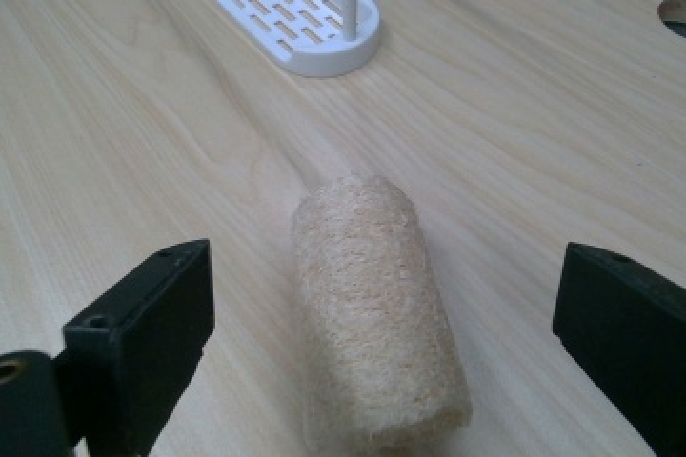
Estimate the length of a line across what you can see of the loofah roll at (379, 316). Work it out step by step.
Actual size ≈ 4.2 cm
Opposite edges: (307, 323), (444, 310)
Size in pixels = √((444 - 307)² + (323 - 310)²) = 138 px
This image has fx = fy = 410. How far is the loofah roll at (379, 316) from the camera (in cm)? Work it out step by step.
Distance = focal length · actual size / size in pixels = 410 · 4.2 / 138 = 12.5 cm
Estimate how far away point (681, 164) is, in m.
0.201
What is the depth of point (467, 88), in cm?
22.7
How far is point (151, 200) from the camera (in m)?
0.194
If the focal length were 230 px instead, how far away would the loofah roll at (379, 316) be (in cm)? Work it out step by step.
Distance = focal length · actual size / size in pixels = 230 · 4.2 / 138 = 7.0 cm
